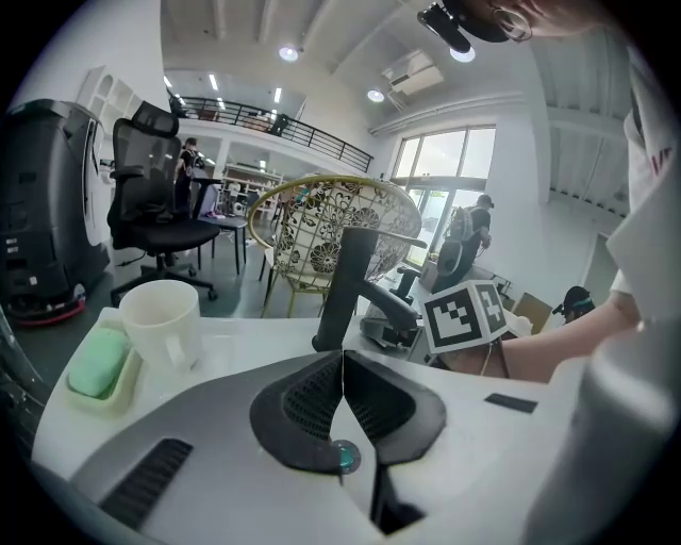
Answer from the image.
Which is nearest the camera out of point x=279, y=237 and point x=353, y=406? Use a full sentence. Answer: Of point x=279, y=237 and point x=353, y=406, the shallower in depth is point x=353, y=406.
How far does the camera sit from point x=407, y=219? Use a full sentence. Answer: The z-distance from the camera to point x=407, y=219 is 37.1 cm.
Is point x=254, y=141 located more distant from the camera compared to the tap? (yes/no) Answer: Yes.
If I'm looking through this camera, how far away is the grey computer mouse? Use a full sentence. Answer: I can't find the grey computer mouse in this picture.
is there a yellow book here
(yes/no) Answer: No.
